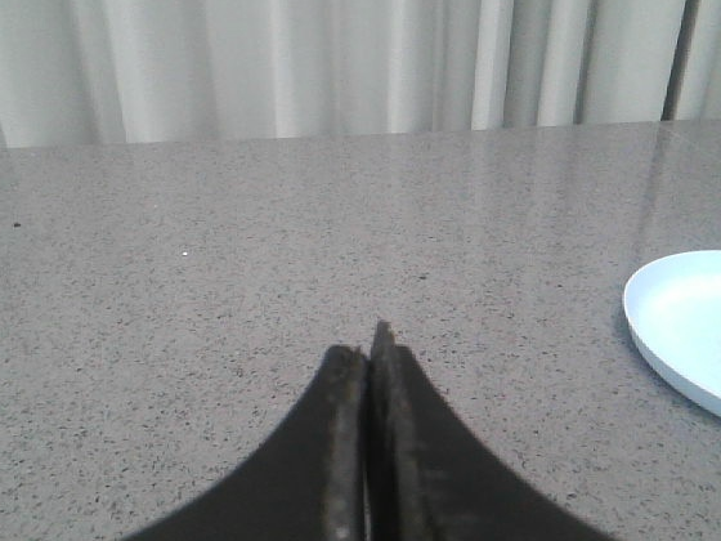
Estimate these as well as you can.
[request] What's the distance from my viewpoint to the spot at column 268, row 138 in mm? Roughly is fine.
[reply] The spot at column 268, row 138 lies at roughly 757 mm from the camera.
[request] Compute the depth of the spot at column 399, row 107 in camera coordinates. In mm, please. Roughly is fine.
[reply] The spot at column 399, row 107 sits 748 mm from the camera.
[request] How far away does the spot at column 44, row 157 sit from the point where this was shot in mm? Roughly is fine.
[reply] The camera sees the spot at column 44, row 157 at a depth of 699 mm.
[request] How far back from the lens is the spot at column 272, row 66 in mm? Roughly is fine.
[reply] From the lens, the spot at column 272, row 66 is about 713 mm away.
